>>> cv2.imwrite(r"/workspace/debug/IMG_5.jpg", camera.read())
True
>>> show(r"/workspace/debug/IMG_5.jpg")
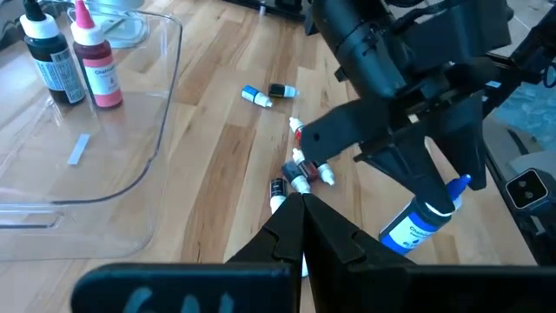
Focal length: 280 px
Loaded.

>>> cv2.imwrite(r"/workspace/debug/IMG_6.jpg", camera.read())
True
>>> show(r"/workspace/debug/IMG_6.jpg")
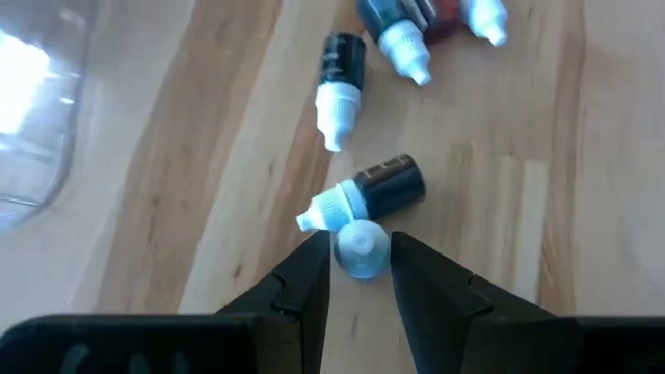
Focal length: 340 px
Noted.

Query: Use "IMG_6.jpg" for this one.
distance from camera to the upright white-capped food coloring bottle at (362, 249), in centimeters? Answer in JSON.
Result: {"result_cm": 10.9}
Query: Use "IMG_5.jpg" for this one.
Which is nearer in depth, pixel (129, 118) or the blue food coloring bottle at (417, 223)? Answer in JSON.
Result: {"result": "blue food coloring bottle at (417, 223)"}
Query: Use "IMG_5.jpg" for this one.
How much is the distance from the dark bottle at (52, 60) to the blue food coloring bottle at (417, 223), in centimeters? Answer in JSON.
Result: {"result_cm": 40.6}
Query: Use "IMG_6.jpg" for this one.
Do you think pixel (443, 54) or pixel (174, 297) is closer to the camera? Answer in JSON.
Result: {"result": "pixel (174, 297)"}
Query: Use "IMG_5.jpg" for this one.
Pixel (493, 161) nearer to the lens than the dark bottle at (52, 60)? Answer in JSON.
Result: {"result": false}
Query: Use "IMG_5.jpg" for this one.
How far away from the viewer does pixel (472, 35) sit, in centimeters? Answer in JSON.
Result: {"result_cm": 16.2}
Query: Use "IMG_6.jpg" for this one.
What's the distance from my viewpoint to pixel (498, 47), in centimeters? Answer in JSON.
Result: {"result_cm": 15.5}
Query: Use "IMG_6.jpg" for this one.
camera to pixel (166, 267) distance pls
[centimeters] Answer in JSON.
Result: {"result_cm": 13.9}
